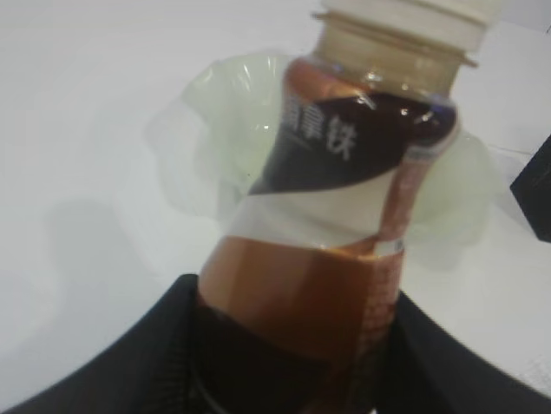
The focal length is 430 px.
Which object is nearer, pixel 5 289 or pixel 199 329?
pixel 199 329

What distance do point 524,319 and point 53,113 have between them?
0.347m

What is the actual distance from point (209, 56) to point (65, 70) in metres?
0.144

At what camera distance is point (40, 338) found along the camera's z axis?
190 mm

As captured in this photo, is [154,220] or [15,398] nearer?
[15,398]

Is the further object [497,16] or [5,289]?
[497,16]

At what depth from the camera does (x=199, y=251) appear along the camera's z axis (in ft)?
0.812

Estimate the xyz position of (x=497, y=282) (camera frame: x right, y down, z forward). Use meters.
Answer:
(0.151, 0.051, 0.295)

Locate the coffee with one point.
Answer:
(345,216)

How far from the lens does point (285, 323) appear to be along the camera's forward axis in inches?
3.55

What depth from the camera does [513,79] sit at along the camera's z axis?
2.131ft

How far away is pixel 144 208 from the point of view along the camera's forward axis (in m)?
0.262

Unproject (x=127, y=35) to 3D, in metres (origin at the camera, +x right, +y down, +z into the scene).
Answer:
(-0.149, -0.173, 0.427)

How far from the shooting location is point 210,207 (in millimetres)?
277

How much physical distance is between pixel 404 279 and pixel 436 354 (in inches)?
7.95

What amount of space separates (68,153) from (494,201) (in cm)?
33.9

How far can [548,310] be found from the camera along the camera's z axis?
28.7 cm

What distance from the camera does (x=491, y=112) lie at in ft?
1.726
